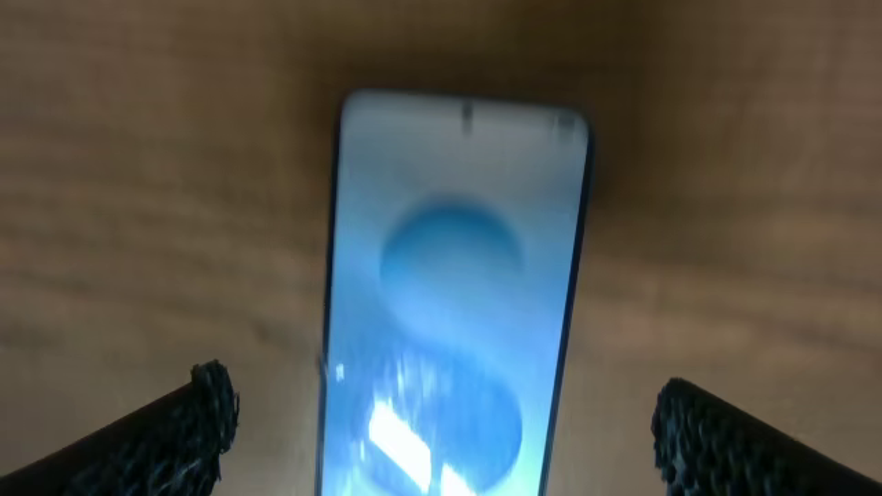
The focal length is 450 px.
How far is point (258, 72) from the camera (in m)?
0.134
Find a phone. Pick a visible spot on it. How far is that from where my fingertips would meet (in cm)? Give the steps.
Where the fingertips would meet: pixel (439, 407), depth ~ 9.5 cm
Phone: pixel (463, 172), depth ~ 12.9 cm
Forward = object depth - fingertip depth = 12.9 - 9.5 = 3.4 cm
Right of the fingertips ~ 0.7 cm
Down from the fingertips ~ -5.6 cm
Distance = sqrt(forward**2 + right**2 + down**2) = sqrt(3.4**2 + 0.7**2 + (-5.6)**2) = 6.6 cm
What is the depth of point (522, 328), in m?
0.135
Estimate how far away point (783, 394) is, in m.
0.152
